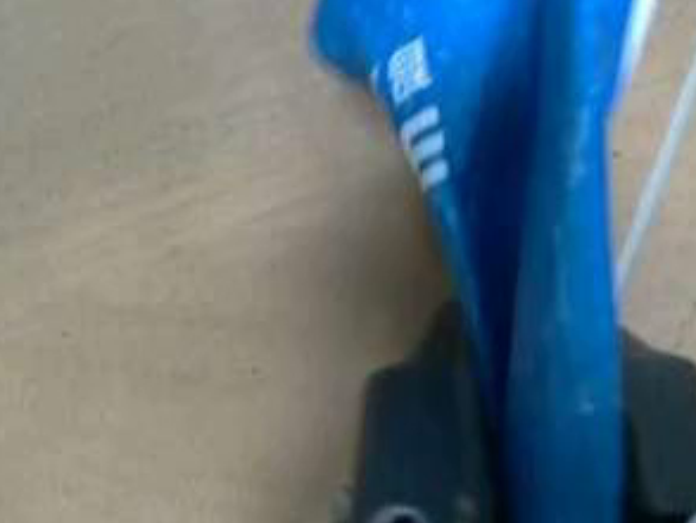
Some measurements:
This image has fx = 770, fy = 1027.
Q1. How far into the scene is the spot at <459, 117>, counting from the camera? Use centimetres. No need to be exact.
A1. 12 cm

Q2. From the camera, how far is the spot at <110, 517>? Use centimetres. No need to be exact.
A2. 15 cm

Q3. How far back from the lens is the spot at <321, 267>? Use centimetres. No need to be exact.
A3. 16 cm

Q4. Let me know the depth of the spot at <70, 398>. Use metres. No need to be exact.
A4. 0.15 m

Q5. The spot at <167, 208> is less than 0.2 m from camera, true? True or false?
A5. True

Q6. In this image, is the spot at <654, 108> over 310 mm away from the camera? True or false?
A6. False

